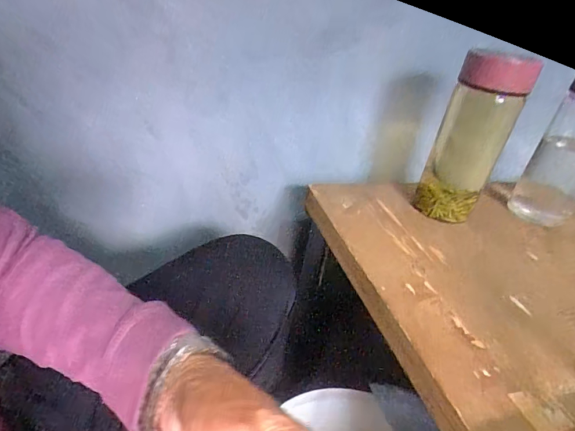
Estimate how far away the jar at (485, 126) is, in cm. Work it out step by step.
Endpoints: (509, 52), (436, 220)
Physical size ≈ 20.8 cm
Apparent size = √((509 − 436)² + (220 − 52)²) = 183 px
Focal length ≈ 390 px
Depth = focal length × physical size / apparent size = 390 × 20.8 / 183 = 44.3 cm
